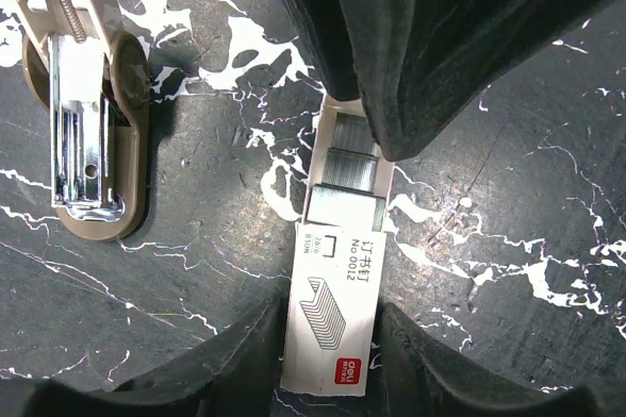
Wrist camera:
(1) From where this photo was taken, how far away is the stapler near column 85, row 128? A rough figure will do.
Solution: 128 mm.
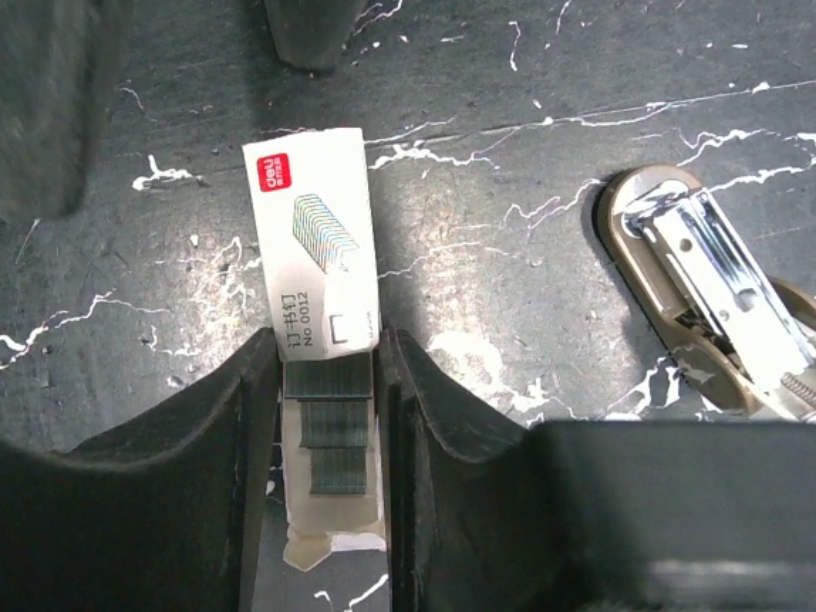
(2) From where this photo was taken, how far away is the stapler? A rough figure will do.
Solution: 136 mm.
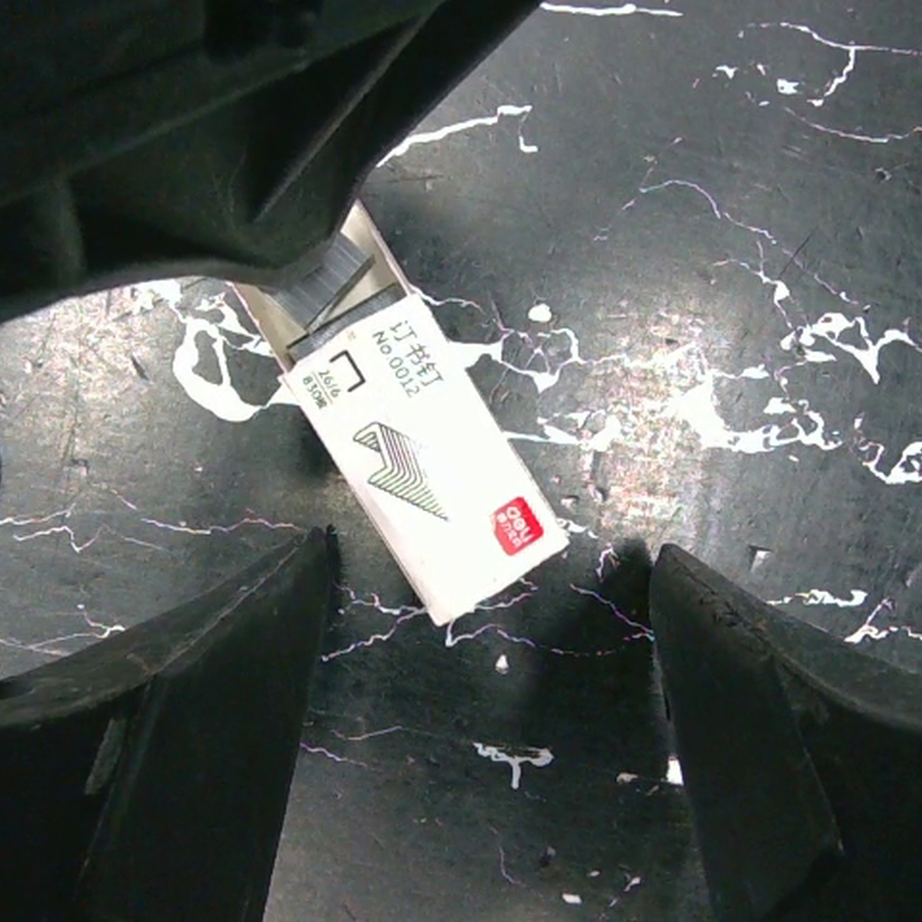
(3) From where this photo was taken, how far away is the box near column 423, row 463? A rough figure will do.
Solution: 134 mm.
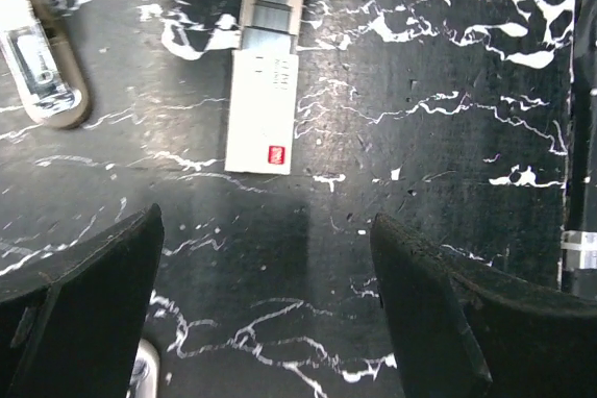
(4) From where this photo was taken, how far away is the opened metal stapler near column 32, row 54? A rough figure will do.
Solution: 172 mm.
